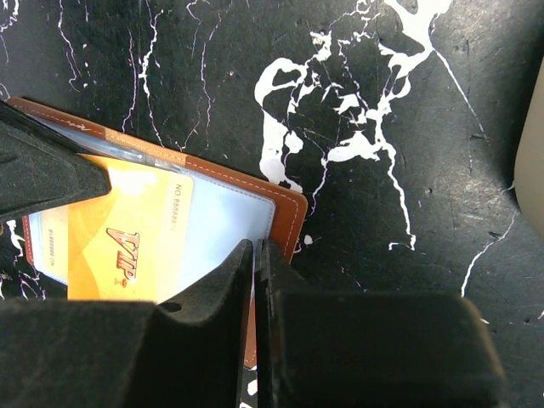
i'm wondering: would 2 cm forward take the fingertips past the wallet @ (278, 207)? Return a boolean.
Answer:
True
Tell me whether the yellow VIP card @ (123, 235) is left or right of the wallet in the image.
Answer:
Left.
